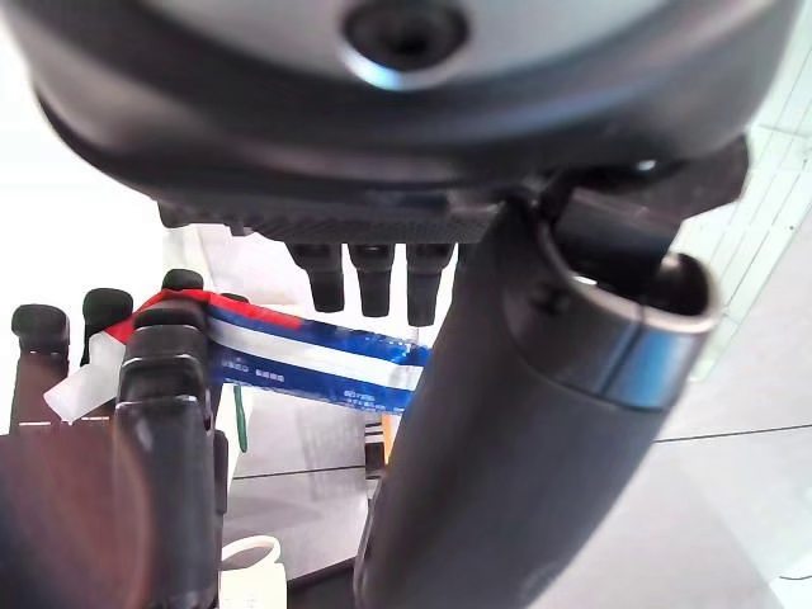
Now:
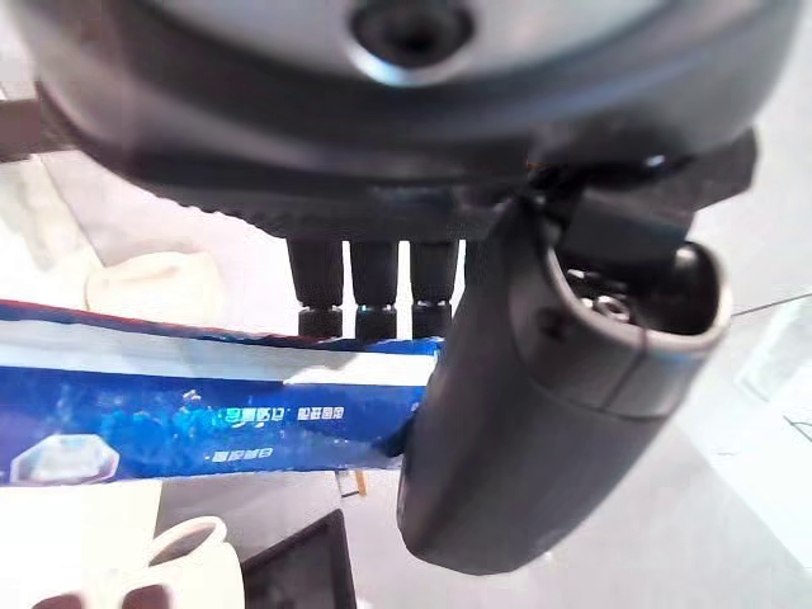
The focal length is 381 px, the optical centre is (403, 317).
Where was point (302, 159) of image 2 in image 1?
on the gripper
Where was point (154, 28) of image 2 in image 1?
on the gripper
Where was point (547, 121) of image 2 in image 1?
on the gripper
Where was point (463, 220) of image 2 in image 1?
on the gripper
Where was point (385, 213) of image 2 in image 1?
on the gripper
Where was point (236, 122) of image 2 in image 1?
on the gripper
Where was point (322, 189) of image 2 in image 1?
on the gripper
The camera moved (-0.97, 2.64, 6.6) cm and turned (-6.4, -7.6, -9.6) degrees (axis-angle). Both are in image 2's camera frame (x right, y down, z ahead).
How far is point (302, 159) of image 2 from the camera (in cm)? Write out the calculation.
In image 1: it moves with the camera, so can't triangulate
Estimated depth: about 4.8 cm
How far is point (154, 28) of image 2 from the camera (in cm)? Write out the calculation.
In image 1: it moves with the camera, so can't triangulate
Estimated depth: about 3.8 cm
